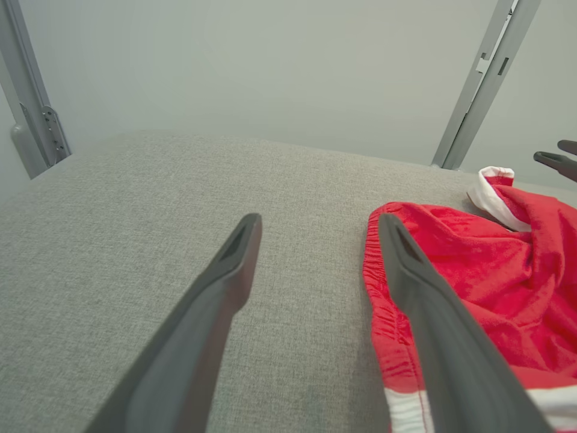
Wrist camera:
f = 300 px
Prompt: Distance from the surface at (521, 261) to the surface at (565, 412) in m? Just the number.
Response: 0.108

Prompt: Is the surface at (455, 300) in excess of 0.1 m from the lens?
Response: No

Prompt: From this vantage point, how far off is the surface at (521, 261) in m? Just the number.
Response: 0.198

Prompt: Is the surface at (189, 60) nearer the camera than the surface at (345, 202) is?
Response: No

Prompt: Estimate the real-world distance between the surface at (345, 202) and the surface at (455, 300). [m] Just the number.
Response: 0.238

